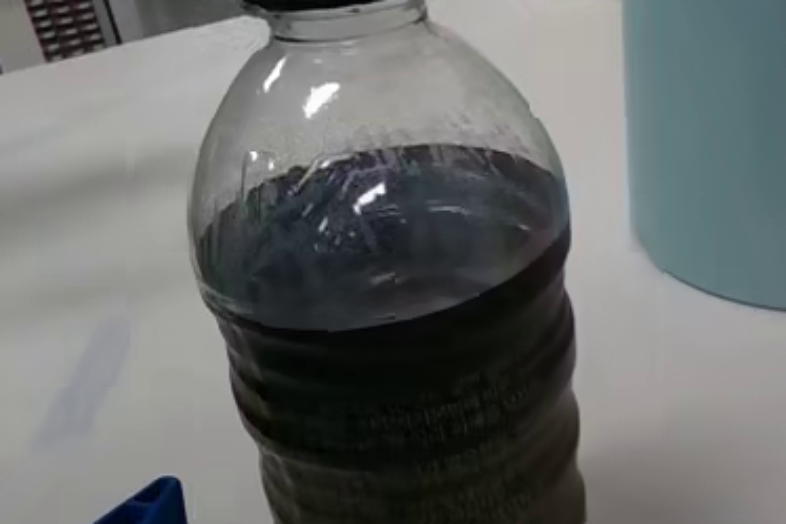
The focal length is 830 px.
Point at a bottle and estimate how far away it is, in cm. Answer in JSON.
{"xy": [381, 255], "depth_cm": 12.6}
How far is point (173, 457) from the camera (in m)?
0.28
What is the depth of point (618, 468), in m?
0.26
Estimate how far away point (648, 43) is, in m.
0.30
